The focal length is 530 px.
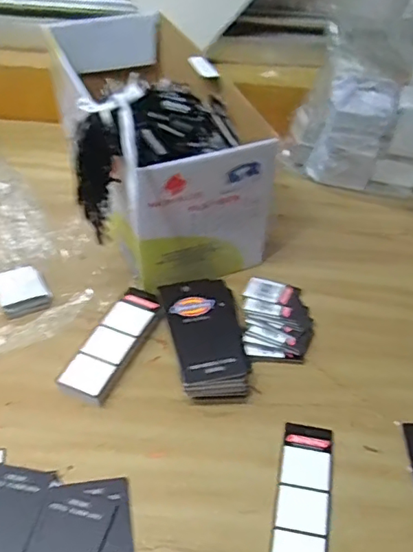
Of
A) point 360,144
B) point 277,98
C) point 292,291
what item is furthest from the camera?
point 277,98

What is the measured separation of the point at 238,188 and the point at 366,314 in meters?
0.171

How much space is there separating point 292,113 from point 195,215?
0.261m

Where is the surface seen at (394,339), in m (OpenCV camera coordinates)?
(0.171, 0.059, 0.480)

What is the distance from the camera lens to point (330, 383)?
0.438 m

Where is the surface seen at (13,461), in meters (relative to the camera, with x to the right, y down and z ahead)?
(-0.141, 0.135, 0.371)

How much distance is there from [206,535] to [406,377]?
0.223 metres

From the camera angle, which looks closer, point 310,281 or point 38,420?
point 38,420

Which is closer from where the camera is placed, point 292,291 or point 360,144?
point 292,291

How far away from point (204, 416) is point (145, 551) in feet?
0.367

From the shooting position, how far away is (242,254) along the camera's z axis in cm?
51.5

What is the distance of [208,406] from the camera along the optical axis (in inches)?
16.21

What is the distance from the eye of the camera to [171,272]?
48.7 centimetres

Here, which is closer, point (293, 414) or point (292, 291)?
point (293, 414)

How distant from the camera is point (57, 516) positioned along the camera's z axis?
1.114 feet

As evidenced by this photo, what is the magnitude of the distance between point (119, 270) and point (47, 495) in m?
0.219

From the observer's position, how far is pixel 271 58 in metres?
0.732

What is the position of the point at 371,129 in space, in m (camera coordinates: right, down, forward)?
(0.169, -0.145, 0.575)

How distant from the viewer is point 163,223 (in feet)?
1.478

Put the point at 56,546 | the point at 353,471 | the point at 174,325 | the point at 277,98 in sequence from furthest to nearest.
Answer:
the point at 277,98
the point at 174,325
the point at 353,471
the point at 56,546

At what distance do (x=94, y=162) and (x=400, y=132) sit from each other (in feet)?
1.065

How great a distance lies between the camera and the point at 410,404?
424 millimetres

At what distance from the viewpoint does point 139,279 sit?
1.617 feet
